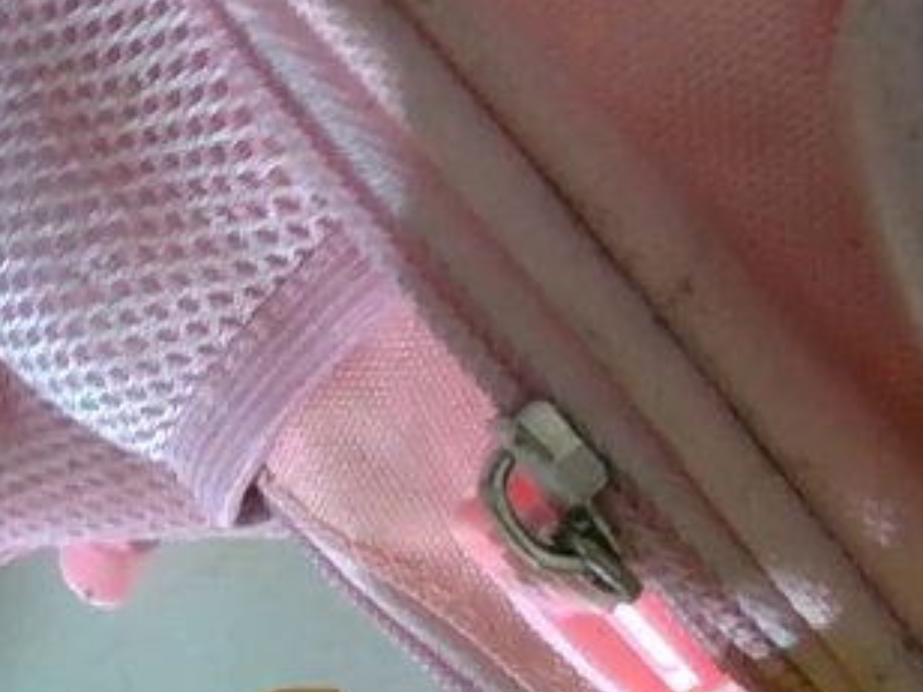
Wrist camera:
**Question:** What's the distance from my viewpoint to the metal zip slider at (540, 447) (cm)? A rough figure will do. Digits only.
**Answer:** 9

